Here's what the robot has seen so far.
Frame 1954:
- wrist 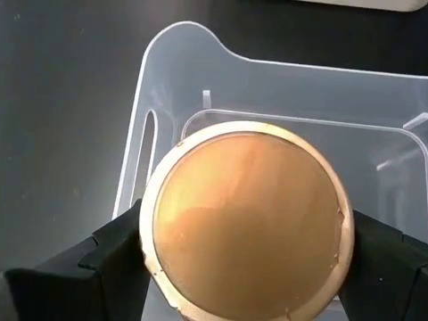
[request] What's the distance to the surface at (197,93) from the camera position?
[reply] About 18.9 centimeters from the camera.
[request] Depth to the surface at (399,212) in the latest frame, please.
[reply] The depth is 20.5 centimeters.
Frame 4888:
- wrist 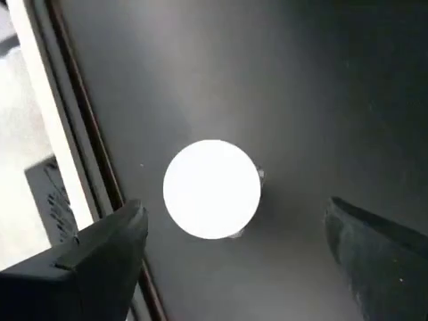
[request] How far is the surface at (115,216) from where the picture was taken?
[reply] About 8.6 centimeters from the camera.
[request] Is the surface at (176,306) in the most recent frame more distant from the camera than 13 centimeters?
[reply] Yes.
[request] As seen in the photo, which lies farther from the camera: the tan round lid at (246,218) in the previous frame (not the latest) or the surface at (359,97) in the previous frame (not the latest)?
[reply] The surface at (359,97) in the previous frame (not the latest) sits farther back.
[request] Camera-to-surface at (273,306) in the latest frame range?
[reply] 21.9 centimeters.
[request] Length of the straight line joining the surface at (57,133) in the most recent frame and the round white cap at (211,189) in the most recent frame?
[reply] roughly 18.4 centimeters
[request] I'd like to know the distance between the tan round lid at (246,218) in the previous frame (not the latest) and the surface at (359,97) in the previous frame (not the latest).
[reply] That's roughly 14.2 centimeters.
